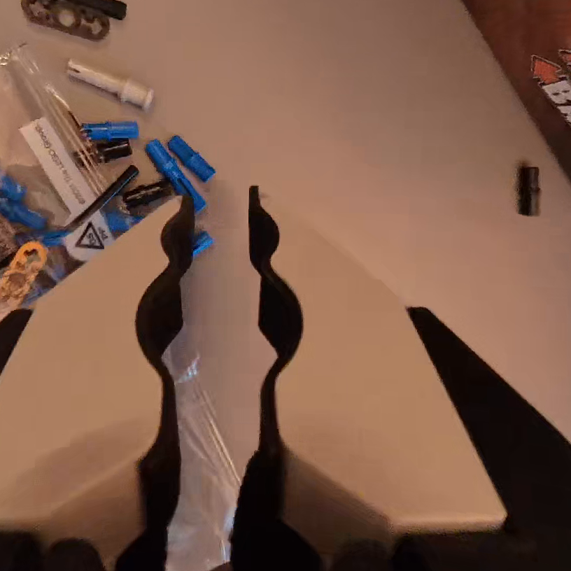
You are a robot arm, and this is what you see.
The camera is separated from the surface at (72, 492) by 65 mm.
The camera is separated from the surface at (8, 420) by 72 mm.
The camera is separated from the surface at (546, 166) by 199 mm.
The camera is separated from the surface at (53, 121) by 146 mm.
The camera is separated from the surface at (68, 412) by 74 mm.
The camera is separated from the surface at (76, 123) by 149 mm.
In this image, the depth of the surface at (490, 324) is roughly 206 mm.
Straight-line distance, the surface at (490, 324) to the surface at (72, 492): 170 mm.
